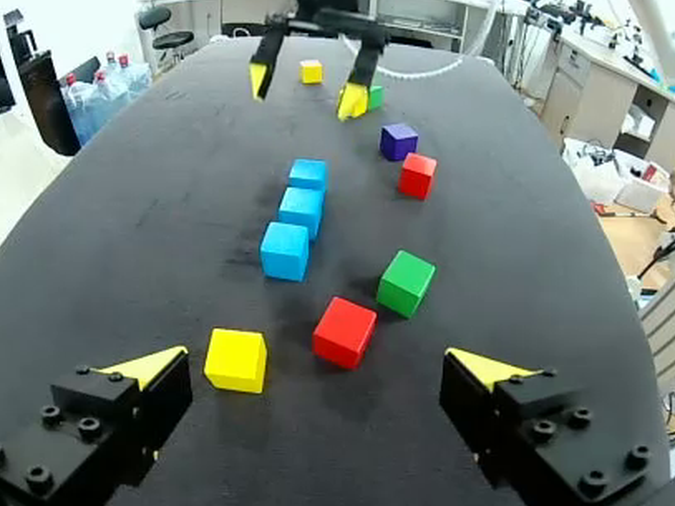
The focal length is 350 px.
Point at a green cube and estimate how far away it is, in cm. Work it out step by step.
Location: (405, 281)
Opposite edges: (391, 308), (417, 256)
Span in pixels = √((417 − 391)² + (308 − 256)²) = 58 px
Real span ≈ 4.1 cm
Depth = focal length × real span / span in pixels = 350 × 4.1 / 58 = 24.7 cm
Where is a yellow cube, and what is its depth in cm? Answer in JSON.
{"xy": [236, 360], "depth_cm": 18.8}
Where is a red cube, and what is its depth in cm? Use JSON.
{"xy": [344, 329], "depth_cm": 20.5}
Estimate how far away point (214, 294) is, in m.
0.254
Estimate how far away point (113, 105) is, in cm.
159.3
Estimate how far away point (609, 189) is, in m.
1.465
